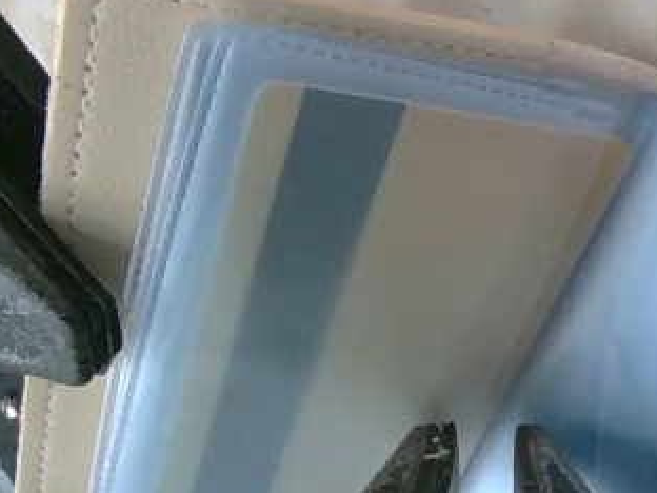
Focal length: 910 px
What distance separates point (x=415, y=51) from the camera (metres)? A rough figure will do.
0.11 metres
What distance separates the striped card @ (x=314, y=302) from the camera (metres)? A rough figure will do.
0.13 metres
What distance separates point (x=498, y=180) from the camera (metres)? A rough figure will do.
0.13 metres
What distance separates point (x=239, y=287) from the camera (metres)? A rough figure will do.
0.13 metres
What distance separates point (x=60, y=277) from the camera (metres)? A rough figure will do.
0.12 metres
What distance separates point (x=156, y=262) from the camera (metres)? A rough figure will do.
0.12 metres
